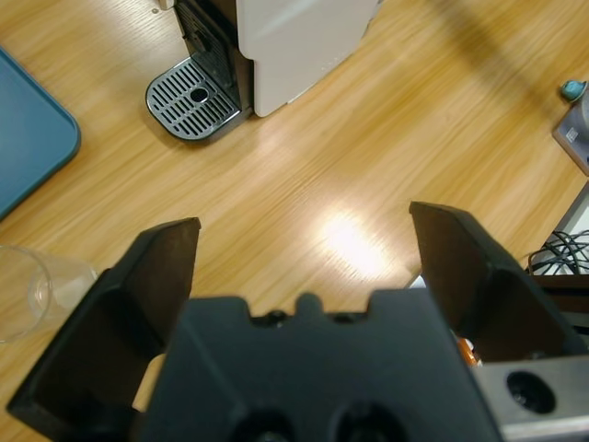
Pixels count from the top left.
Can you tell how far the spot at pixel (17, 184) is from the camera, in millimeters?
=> roughly 276mm
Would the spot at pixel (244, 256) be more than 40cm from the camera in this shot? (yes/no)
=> no
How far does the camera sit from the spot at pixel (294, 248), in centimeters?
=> roughly 32cm
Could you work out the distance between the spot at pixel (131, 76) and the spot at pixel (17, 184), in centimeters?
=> roughly 17cm
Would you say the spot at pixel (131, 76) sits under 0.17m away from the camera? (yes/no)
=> no
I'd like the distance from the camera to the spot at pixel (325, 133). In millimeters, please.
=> roughly 349mm
